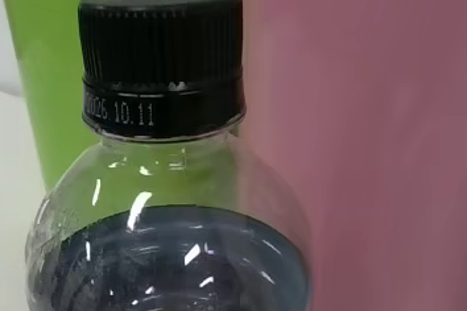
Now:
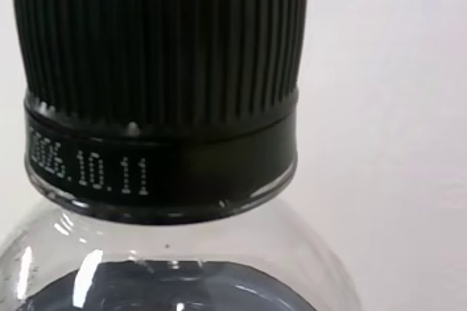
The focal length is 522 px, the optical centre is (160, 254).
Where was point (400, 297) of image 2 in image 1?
out of view
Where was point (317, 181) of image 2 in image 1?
out of view
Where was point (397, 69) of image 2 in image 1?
out of view
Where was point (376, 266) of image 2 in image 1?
out of view
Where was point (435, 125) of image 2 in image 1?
out of view
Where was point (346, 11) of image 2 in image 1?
out of view
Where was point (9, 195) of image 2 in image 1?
out of view
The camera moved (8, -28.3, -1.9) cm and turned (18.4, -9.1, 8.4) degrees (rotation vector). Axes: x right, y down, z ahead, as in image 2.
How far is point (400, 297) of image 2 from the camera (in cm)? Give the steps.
Same point in image 1: out of view, so can't triangulate
Depth: about 21.1 cm
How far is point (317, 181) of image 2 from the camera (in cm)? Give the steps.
Same point in image 1: out of view, so can't triangulate
Depth: about 22.0 cm
